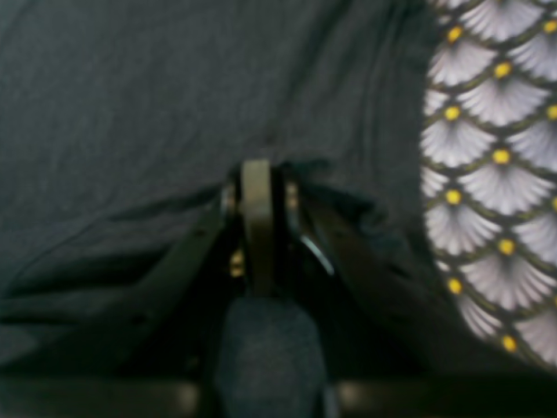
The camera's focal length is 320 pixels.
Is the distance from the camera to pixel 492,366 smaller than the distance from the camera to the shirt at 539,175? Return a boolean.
True
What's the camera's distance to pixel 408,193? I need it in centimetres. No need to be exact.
Around 16 cm.
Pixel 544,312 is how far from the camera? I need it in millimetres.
I'd say 138 mm.
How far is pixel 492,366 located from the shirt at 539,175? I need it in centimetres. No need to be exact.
I get 13 cm.
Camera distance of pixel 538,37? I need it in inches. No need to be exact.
About 6 in from the camera.
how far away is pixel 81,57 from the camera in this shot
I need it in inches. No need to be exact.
Somewhere near 9 in.
